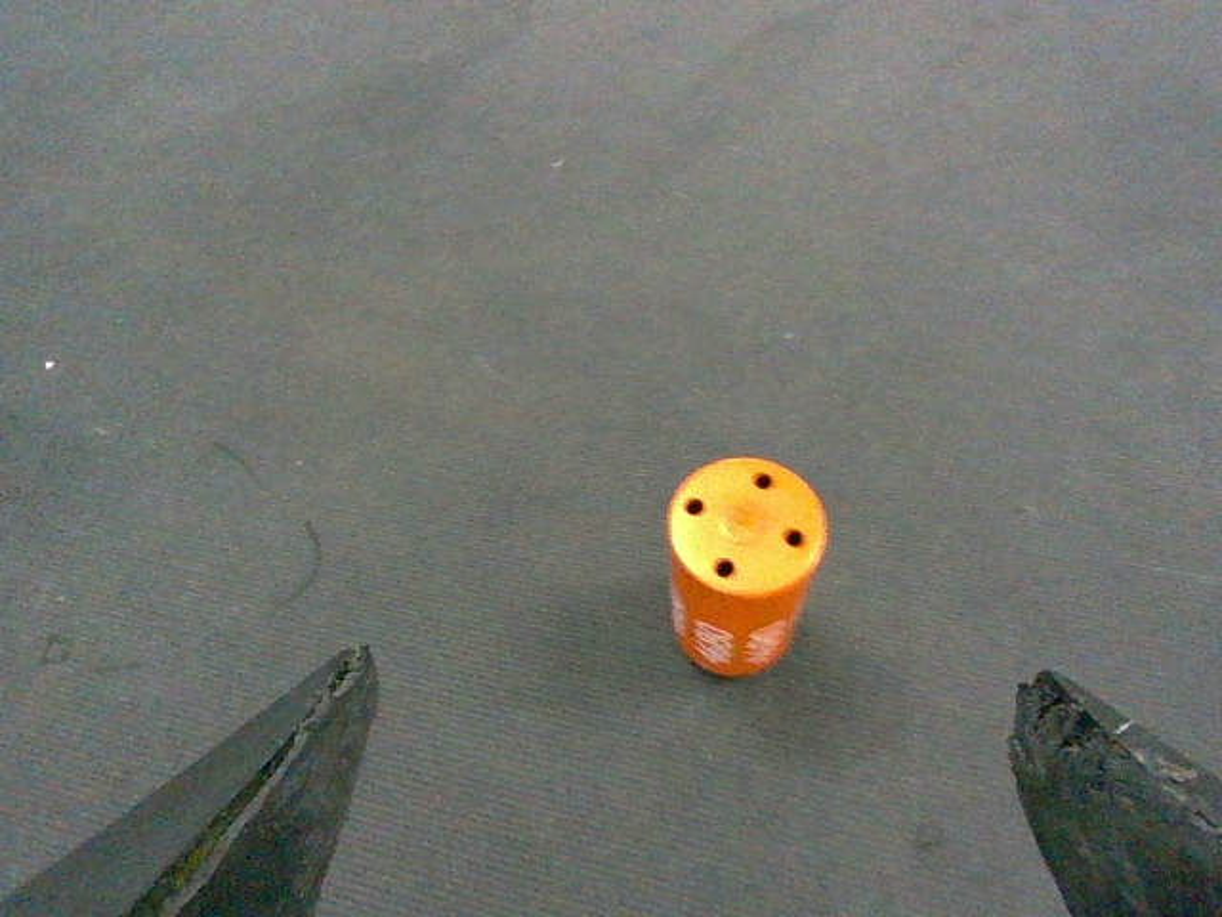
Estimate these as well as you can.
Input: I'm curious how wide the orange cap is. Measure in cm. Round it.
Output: around 4 cm
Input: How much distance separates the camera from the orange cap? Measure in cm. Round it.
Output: around 21 cm
